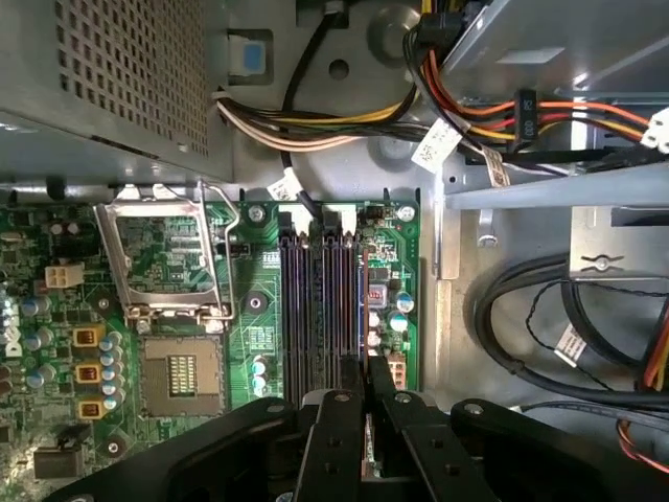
d(the surface at x=493, y=137, the surface at x=193, y=169): 4.8 inches
spatial distance the surface at x=328, y=33 to the surface at x=275, y=194: 3.2 inches
the surface at x=193, y=169 camera distance: 5.9 inches
the surface at x=493, y=137 depth: 6.8 inches
the surface at x=275, y=194 z distance from camera: 8.1 inches
